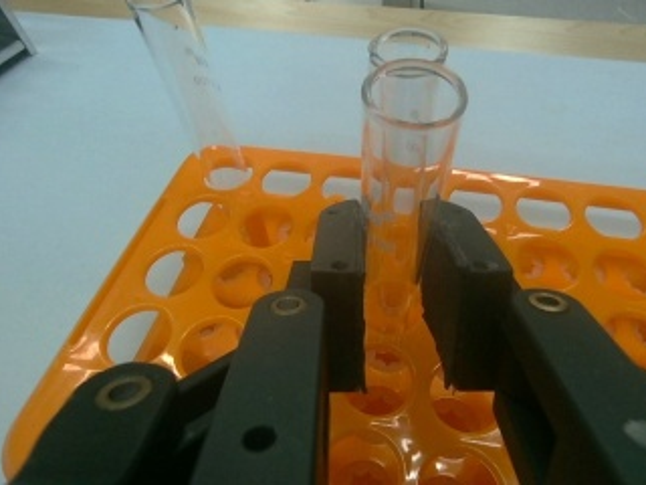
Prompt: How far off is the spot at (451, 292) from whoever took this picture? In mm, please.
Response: Depth: 79 mm.

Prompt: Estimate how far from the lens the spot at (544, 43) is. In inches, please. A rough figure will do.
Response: 13 in or so.

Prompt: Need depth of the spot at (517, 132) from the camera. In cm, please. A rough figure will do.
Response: I'd say 24 cm.

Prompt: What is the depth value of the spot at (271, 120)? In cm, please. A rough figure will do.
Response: It's 27 cm away.

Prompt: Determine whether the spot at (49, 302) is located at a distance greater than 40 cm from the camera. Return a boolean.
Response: False

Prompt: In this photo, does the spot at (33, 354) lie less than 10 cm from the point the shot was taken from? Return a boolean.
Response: False

